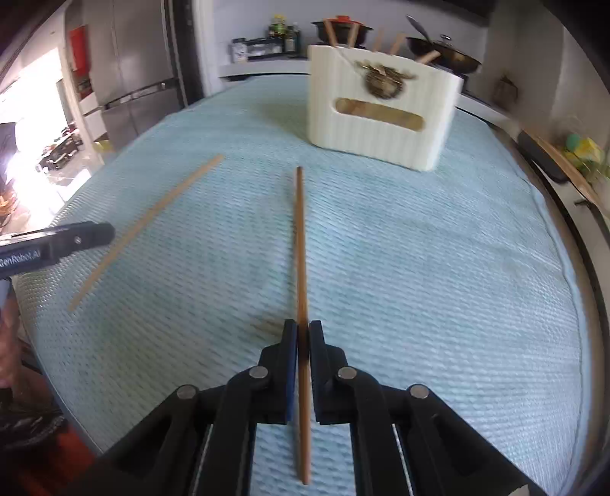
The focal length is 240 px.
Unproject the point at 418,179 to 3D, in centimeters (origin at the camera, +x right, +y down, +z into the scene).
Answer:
(12.9, -9.3, 22.2)

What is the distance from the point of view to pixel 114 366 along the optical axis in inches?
4.20

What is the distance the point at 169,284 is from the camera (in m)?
0.146

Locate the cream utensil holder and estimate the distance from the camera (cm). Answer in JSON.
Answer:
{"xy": [381, 114], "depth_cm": 19.7}

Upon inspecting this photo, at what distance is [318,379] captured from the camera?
75mm

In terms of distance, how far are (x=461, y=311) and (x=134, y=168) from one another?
41.6cm

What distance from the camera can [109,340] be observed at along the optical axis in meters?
0.117

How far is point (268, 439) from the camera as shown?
0.304 ft

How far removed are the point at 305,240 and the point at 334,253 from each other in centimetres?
2.3

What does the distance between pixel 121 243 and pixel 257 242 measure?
136mm

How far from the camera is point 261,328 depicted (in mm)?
130

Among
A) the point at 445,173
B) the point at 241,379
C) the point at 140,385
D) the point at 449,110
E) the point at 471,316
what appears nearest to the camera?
the point at 241,379

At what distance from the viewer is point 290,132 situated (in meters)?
0.286

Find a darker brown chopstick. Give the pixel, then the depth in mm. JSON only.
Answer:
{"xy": [300, 244], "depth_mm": 163}

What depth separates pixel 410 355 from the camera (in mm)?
119

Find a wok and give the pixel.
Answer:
(446, 51)

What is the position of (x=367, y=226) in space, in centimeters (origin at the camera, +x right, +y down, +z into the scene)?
(5.2, -3.0, 17.9)

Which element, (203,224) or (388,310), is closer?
(388,310)

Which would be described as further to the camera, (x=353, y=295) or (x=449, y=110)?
(x=449, y=110)

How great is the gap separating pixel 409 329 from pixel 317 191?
137 millimetres
